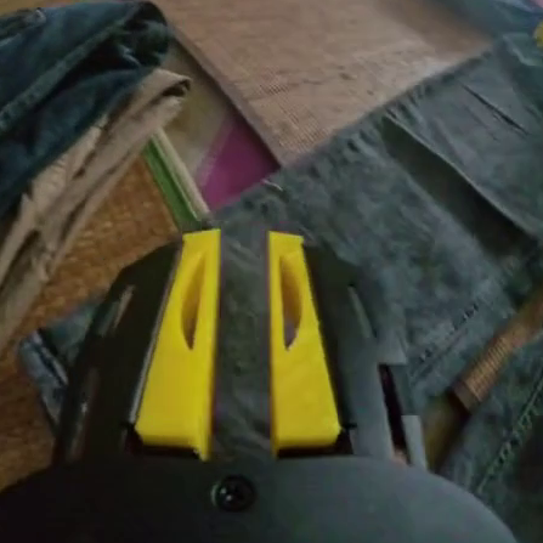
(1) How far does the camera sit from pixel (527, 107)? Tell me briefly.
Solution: Maybe 0.514 m.
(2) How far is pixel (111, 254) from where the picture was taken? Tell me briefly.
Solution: Pixel (111, 254) sits about 0.308 m away.
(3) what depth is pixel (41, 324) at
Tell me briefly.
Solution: It's about 0.268 m away.
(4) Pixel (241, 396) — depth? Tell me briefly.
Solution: Estimated at 0.255 m.
